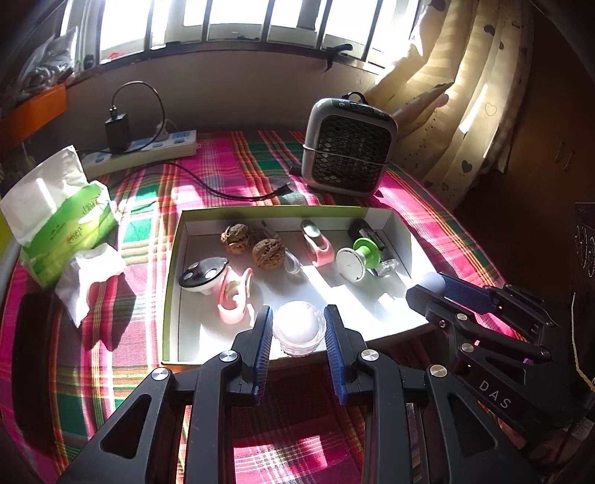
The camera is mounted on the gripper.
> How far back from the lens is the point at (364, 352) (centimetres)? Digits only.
8
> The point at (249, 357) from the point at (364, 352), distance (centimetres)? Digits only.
4
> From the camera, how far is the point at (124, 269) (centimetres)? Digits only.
18
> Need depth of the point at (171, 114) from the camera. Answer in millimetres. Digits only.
399
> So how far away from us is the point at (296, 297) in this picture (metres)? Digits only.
0.20
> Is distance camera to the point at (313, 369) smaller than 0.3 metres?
Yes.
